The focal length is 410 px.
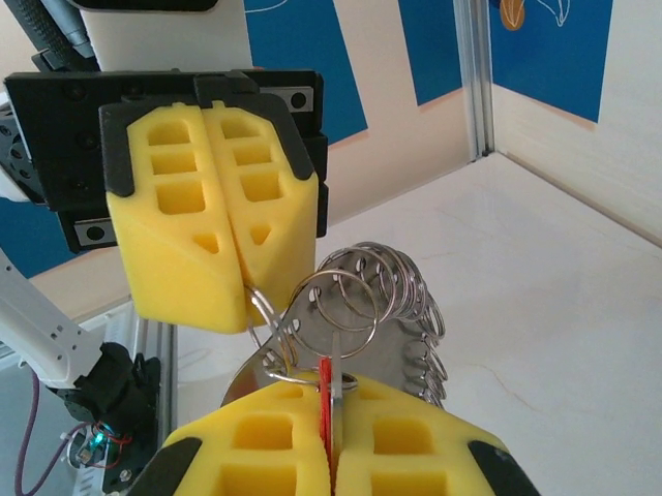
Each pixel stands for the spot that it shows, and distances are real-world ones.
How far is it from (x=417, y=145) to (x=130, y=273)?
0.81m

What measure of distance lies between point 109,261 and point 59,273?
9.1cm

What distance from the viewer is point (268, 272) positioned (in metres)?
0.09

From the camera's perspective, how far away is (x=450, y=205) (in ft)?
2.45

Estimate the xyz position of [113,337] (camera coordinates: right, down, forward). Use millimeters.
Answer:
(-401, 166, 750)

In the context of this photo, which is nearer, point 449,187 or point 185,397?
point 185,397

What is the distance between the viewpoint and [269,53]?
2.181 feet

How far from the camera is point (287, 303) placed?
9.6cm

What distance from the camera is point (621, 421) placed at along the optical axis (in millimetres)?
409

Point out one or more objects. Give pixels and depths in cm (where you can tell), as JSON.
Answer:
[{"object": "keyring", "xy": [398, 285]}, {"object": "red-headed key", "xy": [327, 399], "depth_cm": 7.3}]

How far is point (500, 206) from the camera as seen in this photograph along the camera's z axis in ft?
2.31

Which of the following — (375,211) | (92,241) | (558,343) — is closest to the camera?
(92,241)

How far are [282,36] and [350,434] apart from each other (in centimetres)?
70.5

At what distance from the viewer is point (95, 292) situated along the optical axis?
81.0cm

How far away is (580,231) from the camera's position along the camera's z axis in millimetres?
607

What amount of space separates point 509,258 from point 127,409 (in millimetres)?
580

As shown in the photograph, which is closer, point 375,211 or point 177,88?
point 177,88

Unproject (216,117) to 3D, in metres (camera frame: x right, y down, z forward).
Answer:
(-0.032, -0.037, 0.115)
